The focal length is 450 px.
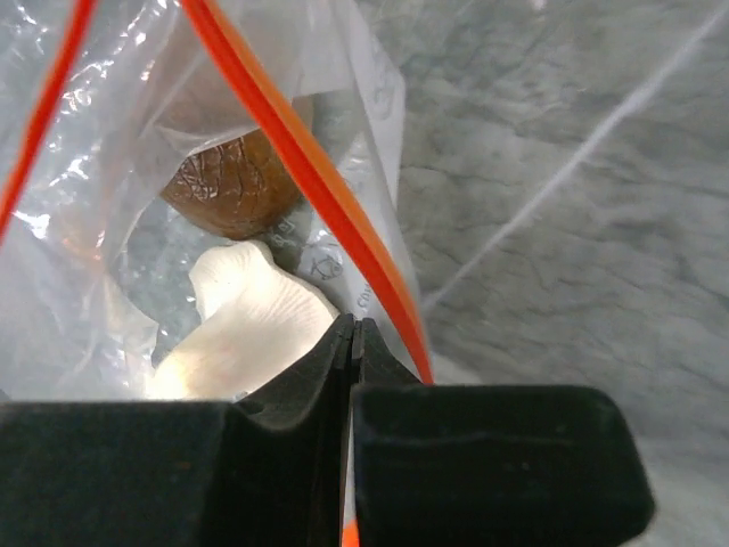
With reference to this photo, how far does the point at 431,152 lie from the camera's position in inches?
5.20

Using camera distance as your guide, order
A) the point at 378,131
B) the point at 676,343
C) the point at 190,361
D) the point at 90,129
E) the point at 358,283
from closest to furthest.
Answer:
the point at 676,343
the point at 378,131
the point at 358,283
the point at 190,361
the point at 90,129

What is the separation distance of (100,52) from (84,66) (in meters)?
0.015

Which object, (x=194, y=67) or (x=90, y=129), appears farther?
(x=90, y=129)

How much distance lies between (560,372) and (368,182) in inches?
3.25

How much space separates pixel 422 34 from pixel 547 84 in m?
0.038

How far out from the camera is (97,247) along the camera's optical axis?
0.775 ft

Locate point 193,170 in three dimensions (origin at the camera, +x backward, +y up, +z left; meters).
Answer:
(-0.153, 0.034, 0.062)

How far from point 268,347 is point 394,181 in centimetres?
8.0

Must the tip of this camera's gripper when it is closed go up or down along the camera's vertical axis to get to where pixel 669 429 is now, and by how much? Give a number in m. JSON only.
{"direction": "down", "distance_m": 0.026}

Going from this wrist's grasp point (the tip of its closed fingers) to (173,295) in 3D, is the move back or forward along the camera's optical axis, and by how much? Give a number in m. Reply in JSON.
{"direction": "forward", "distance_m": 0.069}

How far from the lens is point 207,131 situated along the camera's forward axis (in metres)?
0.153

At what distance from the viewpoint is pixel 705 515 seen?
0.121m

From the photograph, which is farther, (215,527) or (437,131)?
(437,131)

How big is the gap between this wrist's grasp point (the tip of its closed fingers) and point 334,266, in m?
0.025

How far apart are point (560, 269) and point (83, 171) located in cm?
22.0

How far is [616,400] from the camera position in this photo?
125mm

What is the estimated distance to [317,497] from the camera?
0.204ft

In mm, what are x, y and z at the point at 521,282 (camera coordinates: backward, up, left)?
(-129, -3, -43)

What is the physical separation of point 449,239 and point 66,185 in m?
0.203

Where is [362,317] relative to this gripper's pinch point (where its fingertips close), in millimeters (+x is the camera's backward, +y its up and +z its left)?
(-11, 0, 1)

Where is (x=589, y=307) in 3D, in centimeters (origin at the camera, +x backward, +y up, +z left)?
(-12.2, -1.0, -5.9)

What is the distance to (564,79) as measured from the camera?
0.109 m

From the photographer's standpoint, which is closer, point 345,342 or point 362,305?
point 345,342

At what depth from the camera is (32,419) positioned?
0.108ft

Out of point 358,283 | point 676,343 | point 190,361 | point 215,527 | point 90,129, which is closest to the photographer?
point 215,527

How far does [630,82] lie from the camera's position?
103 mm
